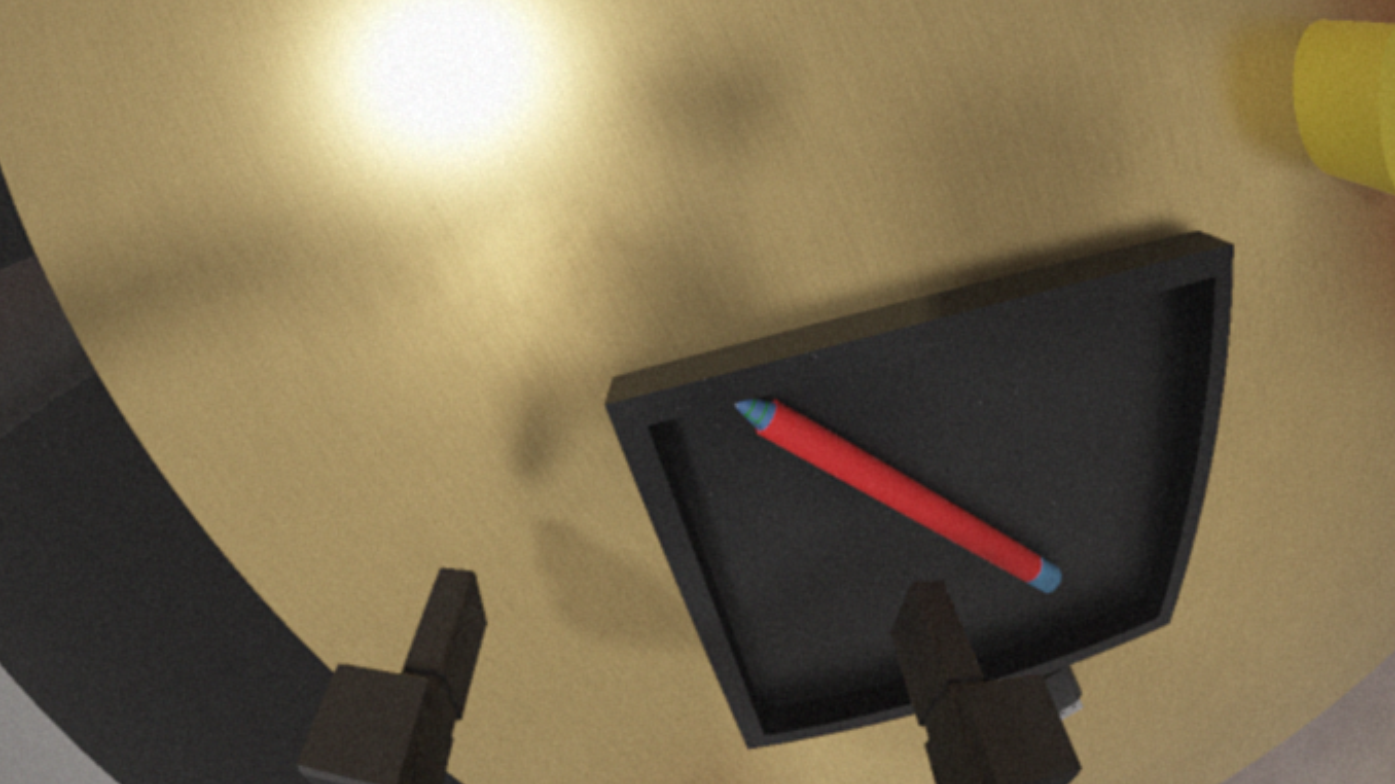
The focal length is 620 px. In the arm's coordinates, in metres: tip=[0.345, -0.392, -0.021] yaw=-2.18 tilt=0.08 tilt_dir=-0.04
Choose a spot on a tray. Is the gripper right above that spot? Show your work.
Tray: pixel (972, 431)
Where the gripper would land: (696, 566)
Gap right in the picture ≈ 0.065 m
Gap up in the picture ≈ 0.034 m
Picture right, in the arm's axes = (cos(yaw), sin(yaw)) = (cos(-2.18), sin(-2.18)) = (-0.572, -0.820)
Picture up, in the arm's axes = (-sin(yaw), cos(yaw)) = (0.820, -0.572)
Move = gap right × picture right + gap up × picture up = 0.065 × (-0.572, -0.820) + 0.034 × (0.820, -0.572) = (-0.009, -0.073) m
New position = tip + move = (0.345, -0.392) + (-0.009, -0.073) = (0.336, -0.465) m
Distance to move = √((-0.009)² + (-0.073)²) = 0.074 m
Lined up (within 0.02 m)? 0.074 ≥ 0.02, so no
